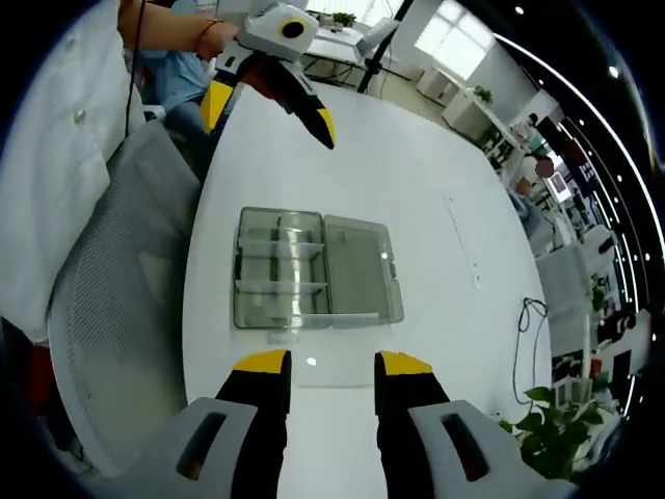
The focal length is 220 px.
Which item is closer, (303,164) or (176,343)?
(176,343)

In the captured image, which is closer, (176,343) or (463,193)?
(176,343)

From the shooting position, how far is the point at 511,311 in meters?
0.466

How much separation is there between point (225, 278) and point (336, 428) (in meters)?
0.262

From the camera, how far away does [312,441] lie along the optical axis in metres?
0.218

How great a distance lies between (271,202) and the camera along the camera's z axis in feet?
1.138

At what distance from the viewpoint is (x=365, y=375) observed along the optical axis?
282 millimetres

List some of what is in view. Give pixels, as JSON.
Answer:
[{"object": "grey mesh chair", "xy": [115, 301]}]

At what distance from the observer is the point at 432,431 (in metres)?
0.043

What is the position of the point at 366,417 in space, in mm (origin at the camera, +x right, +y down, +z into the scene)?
(48, 237, 255)

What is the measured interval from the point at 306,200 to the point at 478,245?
46.9cm

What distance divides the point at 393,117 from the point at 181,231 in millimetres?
724

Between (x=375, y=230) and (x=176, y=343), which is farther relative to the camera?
(x=375, y=230)

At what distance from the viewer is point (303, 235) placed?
1.101ft

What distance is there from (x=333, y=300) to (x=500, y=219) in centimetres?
73.9

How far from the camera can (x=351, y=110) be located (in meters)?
0.566

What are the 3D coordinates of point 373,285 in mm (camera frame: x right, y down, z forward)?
(60, 46, 322)

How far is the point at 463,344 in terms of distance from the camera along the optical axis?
1.189ft
